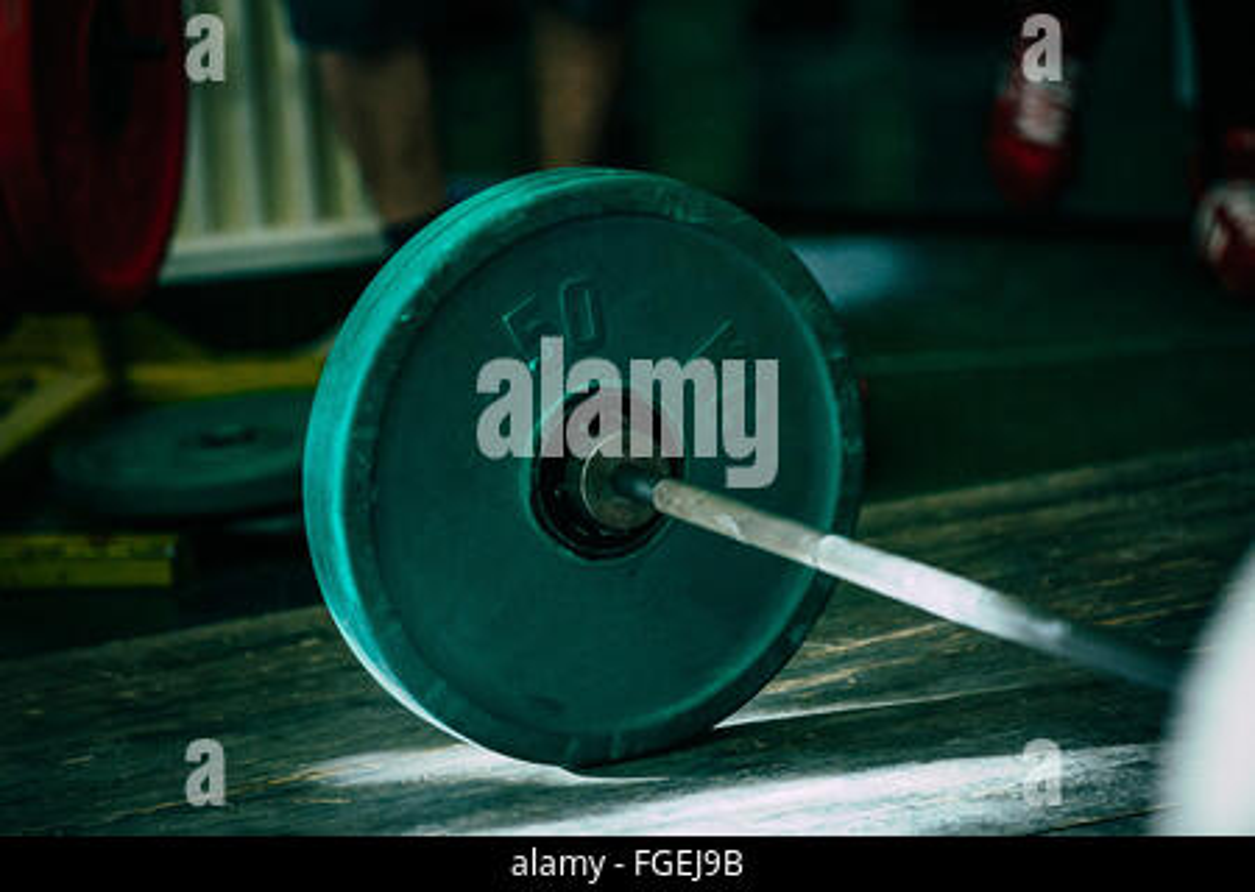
Compute the norm of the vector from point (380,330) to the green weight plate seen at (478,522). Measure in metres. Number only.
=> 0.2
Is point (165,491) more remote from the camera than the green weight plate seen at (478,522)? Answer yes or no.
=> Yes
Need depth of point (536,631) from the camera. Measure in metres. Number only.
=> 2.0
How far does the camera sit from point (380,330)? Measure in metres. Number only.
=> 1.9
What's the depth of point (891,717) in this frame? Measure in metres. Number only.
=> 2.2
